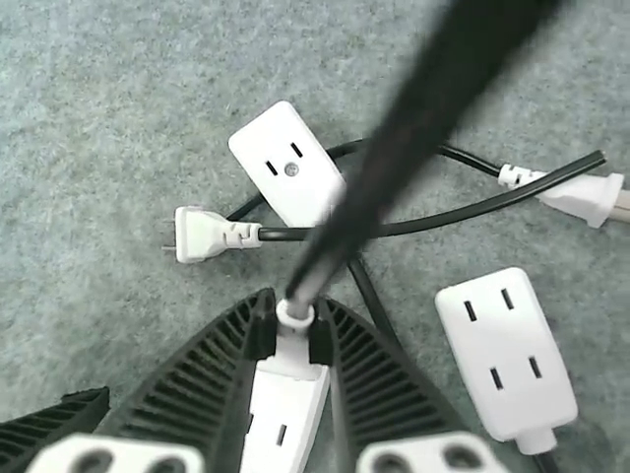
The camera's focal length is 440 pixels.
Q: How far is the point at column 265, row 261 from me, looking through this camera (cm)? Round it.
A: Looks like 19 cm.
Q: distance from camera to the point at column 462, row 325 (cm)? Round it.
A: Approximately 14 cm.
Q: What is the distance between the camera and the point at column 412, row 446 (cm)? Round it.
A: 7 cm.
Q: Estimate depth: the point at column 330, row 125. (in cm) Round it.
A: The point at column 330, row 125 sits about 20 cm away.
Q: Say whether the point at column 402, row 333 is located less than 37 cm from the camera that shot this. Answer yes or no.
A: yes
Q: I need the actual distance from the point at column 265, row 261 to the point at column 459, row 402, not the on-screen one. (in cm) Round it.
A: Roughly 9 cm in a straight line.
